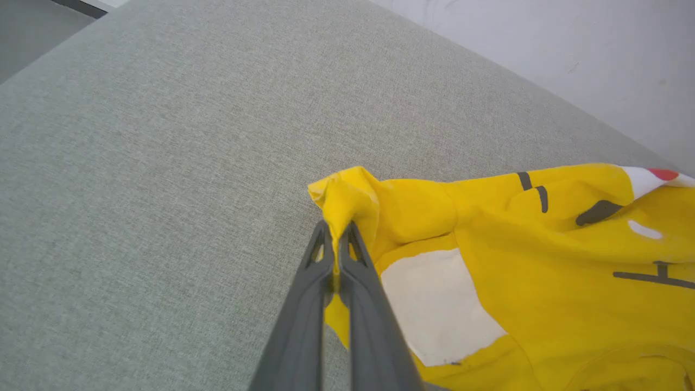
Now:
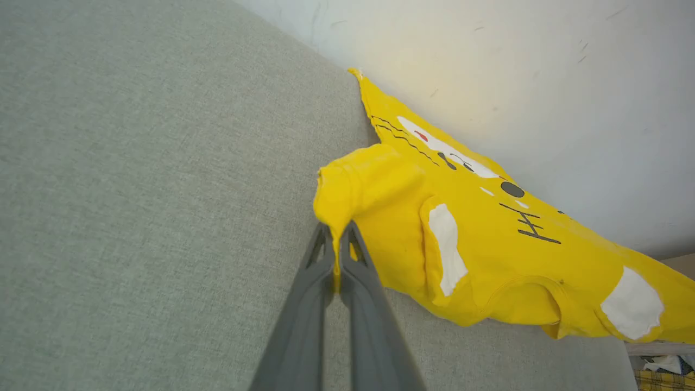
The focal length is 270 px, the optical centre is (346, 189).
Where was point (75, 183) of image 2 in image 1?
[218, 139]
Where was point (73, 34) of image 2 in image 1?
[219, 23]
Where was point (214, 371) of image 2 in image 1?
[335, 341]
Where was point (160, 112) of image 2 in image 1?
[289, 81]
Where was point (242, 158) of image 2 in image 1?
[364, 123]
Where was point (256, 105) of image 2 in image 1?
[376, 75]
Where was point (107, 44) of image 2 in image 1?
[246, 29]
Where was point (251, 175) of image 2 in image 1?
[373, 140]
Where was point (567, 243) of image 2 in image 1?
out of view
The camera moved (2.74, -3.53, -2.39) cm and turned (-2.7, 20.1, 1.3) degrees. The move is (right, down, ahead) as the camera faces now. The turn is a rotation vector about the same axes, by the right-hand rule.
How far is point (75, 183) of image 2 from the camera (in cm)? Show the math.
In image 1: (218, 139)
Lens distortion: too large to triangulate
Depth: about 16.3 cm
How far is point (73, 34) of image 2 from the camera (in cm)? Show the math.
In image 1: (219, 23)
Lens distortion: too large to triangulate
Depth: about 21.1 cm
